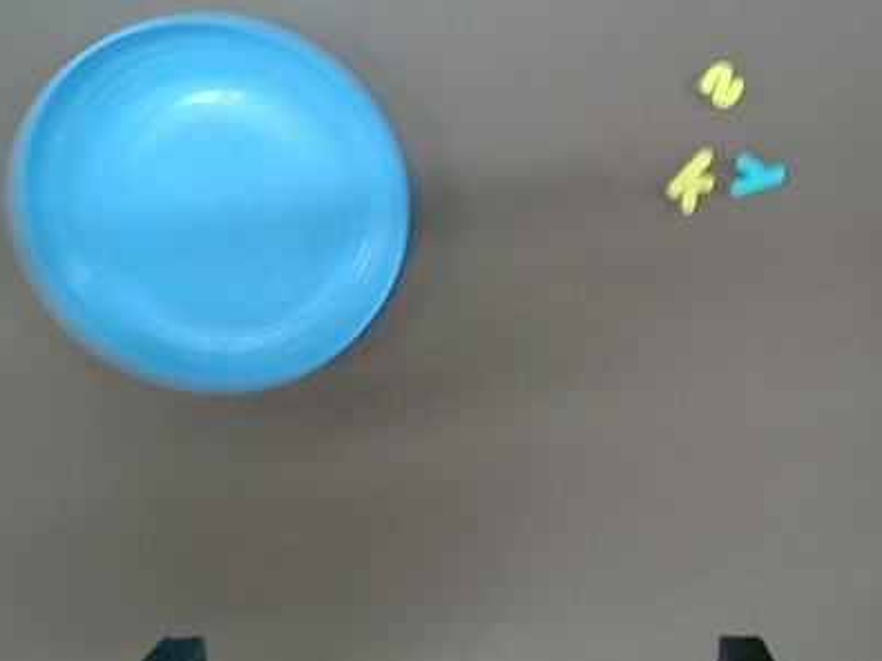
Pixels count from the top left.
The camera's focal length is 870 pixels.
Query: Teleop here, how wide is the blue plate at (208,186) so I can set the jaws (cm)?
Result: about 20.0 cm
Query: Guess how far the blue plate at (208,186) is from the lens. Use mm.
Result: about 469 mm
